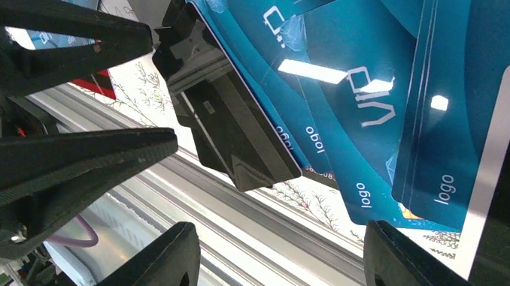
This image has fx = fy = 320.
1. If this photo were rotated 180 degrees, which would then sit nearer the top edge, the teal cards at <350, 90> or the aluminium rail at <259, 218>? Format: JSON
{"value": "the aluminium rail"}
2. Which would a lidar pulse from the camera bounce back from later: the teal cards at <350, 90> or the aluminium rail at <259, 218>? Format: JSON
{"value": "the aluminium rail"}
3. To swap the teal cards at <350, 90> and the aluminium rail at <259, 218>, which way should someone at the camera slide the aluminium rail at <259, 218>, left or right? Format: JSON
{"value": "right"}
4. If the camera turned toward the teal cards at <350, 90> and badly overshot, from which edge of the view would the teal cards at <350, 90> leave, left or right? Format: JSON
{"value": "left"}
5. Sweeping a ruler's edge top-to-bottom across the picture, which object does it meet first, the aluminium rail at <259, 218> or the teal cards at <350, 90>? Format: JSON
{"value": "the teal cards"}
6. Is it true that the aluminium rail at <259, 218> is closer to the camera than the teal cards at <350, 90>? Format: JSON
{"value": "no"}
